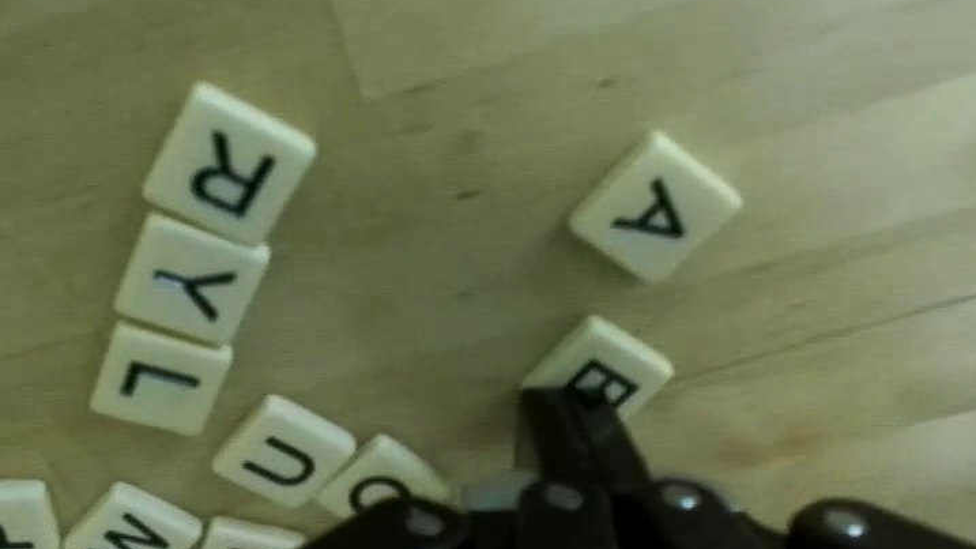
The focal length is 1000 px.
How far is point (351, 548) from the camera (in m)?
0.115
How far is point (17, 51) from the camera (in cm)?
13.1
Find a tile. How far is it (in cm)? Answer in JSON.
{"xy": [663, 202], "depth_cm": 14.9}
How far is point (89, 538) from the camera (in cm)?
18.3
